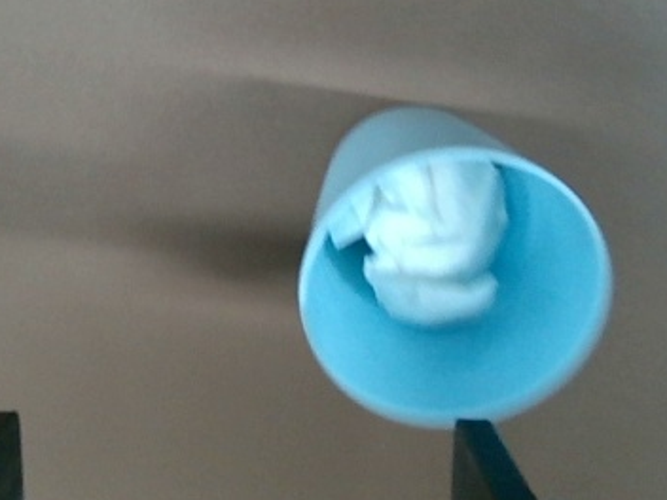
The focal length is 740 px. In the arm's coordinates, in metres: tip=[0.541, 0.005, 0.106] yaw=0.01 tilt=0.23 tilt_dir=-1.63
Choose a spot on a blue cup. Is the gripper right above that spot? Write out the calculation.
Blue cup: at (491, 366)
Spot straight below the gripper: (260, 251)
Offset right in the image: about 0.069 m
Offset up in the image: about -0.008 m
Image right, in the arm's axes = (cos(yaw), sin(yaw)) = (cos(0.01), sin(0.01)) = (1.000, 0.010)
Image up, in the arm's axes = (-sin(yaw), cos(yaw)) = (-0.010, 1.000)
Move = offset right * image right + offset up * image up = 0.069 * (1.000, 0.010) + (-0.008) * (-0.010, 1.000) = (0.069, -0.007) m
Target = tip + move = (0.541, 0.005) + (0.069, -0.007) = (0.610, -0.002) m
Distance to move = sqrt(0.069^2 + (-0.007)^2) = 0.069 m
Lined up (within 0.02 m)? 0.069 >= 0.02, so no
